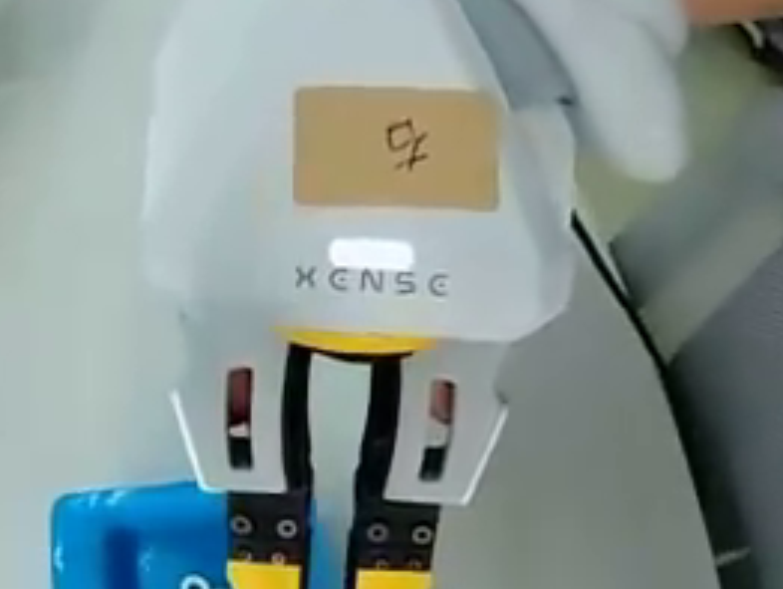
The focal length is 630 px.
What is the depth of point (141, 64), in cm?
48.9
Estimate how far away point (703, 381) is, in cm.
35.5
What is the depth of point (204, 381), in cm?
15.4
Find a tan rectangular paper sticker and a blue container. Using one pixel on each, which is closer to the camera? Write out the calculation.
Tan rectangular paper sticker: pixel (372, 145), depth ≈ 7.3 cm
Blue container: pixel (127, 548), depth ≈ 30.3 cm
Depths: 7.3 < 30.3
Closer to the camera: tan rectangular paper sticker
